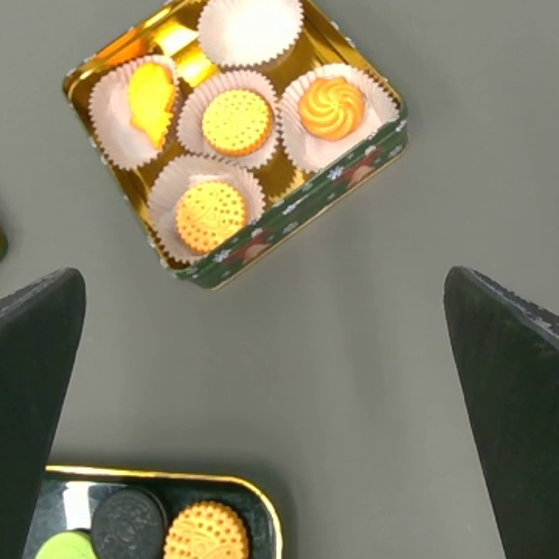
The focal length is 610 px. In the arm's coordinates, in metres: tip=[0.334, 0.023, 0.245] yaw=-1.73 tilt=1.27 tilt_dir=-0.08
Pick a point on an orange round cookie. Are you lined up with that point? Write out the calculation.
Orange round cookie: at (207, 536)
Going straight down, the gripper lands at: (361, 377)
Offset right in the picture ~ -0.089 m
Offset up in the picture ~ -0.085 m
Picture right, in the arm's axes = (cos(yaw), sin(yaw)) = (cos(-1.73), sin(-1.73)) = (-0.159, -0.987)
Picture up, in the arm's axes = (-sin(yaw), cos(yaw)) = (0.987, -0.159)
Move = offset right * picture right + offset up * picture up = -0.089 * (-0.159, -0.987) + (-0.085) * (0.987, -0.159) = (-0.070, 0.101) m
New position = tip + move = (0.334, 0.023) + (-0.070, 0.101) = (0.264, 0.124) m
Length of the move = sqrt((-0.070)**2 + 0.101**2) = 0.123 m
Lined up (within 0.02 m)? 0.123 >= 0.02, so no
